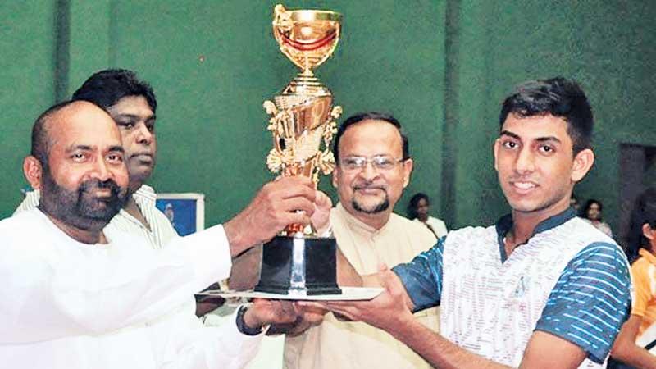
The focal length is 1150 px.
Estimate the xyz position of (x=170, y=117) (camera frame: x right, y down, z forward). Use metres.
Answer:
(-1.10, -0.47, 8.11)

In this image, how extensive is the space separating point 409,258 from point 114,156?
4.97 ft

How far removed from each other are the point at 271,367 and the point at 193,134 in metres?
4.15

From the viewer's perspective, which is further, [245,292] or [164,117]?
[164,117]

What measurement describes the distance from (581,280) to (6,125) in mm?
4685

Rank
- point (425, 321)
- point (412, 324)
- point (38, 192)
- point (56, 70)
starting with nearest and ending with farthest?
1. point (412, 324)
2. point (38, 192)
3. point (425, 321)
4. point (56, 70)

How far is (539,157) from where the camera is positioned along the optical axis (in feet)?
9.77

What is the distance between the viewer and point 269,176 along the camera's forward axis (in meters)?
8.85

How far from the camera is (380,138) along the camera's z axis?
4.26m

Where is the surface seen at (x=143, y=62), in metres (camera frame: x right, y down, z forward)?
(-1.26, -0.83, 7.88)

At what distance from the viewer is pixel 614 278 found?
2.83m

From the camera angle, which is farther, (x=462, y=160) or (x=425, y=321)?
(x=462, y=160)

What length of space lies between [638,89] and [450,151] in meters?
2.55

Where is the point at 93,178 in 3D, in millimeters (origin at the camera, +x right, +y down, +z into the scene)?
(-622, -16, 3053)

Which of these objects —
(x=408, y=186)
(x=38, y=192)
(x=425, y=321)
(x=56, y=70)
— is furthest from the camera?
(x=408, y=186)

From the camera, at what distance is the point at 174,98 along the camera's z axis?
812 cm

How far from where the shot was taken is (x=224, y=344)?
10.4 feet

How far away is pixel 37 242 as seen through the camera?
291cm

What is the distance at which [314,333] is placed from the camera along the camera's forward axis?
402 centimetres

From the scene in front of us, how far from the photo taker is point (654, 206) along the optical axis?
4.80 metres

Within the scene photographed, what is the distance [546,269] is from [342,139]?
152cm

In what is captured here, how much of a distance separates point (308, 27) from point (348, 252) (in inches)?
44.9

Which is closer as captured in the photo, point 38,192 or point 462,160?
point 38,192
